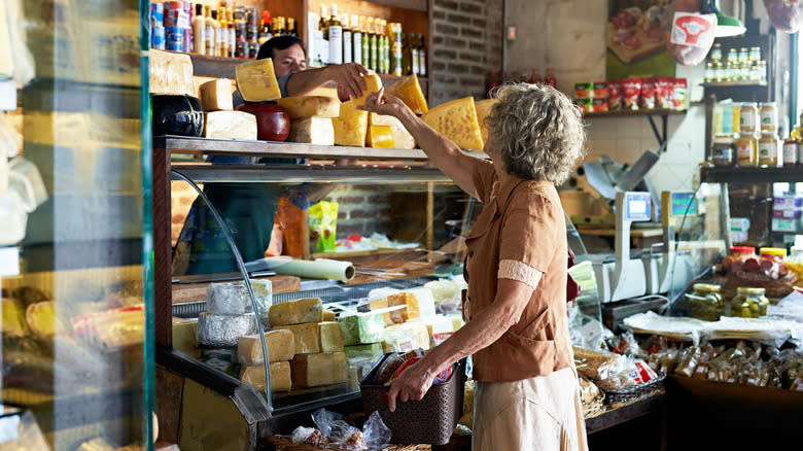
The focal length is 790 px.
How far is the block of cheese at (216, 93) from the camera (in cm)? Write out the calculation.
Opposite edges: (198, 94), (232, 94)
True span ≈ 9.3 cm
Apparent span = 232 - 198 = 34 px
Depth = focal length * true span / apparent span = 790 * 9.3 / 34 = 216.1 cm
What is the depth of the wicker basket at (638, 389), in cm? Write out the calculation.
Opposite edges: (604, 399), (663, 382)
True span ≈ 21.2 cm
Apparent span = sqrt((663 - 604)^2 + (399 - 382)^2) = 61 px
Depth = focal length * true span / apparent span = 790 * 21.2 / 61 = 274.6 cm
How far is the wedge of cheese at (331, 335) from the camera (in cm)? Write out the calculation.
Opposite edges: (331, 321), (331, 352)
True span ≈ 9.0 cm
Apparent span = 352 - 321 = 31 px
Depth = focal length * true span / apparent span = 790 * 9.0 / 31 = 229.4 cm
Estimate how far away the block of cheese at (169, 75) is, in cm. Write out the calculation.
Opposite edges: (148, 72), (193, 72)
True span ≈ 11.9 cm
Apparent span = 193 - 148 = 45 px
Depth = focal length * true span / apparent span = 790 * 11.9 / 45 = 208.9 cm
